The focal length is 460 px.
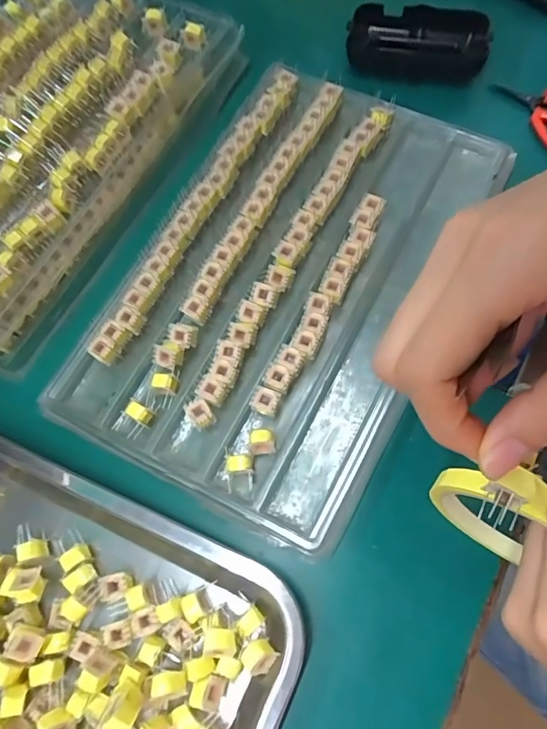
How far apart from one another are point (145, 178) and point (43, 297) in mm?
117

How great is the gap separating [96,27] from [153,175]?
0.404ft

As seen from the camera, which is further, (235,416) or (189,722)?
(235,416)

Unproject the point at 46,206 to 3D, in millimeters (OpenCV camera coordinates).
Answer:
(-146, -101, 315)

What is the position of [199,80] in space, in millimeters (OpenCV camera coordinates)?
(-59, -232, 399)

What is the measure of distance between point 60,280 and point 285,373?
0.604 feet

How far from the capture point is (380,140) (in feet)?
1.171

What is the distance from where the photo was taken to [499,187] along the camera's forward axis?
331 mm

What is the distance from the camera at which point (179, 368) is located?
1.022 feet

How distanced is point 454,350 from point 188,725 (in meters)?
0.238

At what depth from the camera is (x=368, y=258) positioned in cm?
32.2

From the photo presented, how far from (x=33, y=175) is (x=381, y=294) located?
256 mm

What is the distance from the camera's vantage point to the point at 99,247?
0.364 meters

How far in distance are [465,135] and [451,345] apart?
11.03 inches

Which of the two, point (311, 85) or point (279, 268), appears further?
point (311, 85)

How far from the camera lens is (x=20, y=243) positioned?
315 mm

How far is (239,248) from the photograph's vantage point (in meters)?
0.323

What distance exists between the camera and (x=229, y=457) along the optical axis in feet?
0.899

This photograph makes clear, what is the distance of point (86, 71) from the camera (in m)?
0.358

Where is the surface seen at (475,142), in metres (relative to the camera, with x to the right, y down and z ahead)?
(0.152, -0.165, 0.346)

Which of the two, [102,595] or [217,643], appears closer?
[217,643]

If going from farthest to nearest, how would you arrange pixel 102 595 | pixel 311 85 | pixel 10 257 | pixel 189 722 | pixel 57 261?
pixel 311 85 > pixel 57 261 > pixel 10 257 > pixel 102 595 > pixel 189 722

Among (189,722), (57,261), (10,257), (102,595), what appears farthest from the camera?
(57,261)
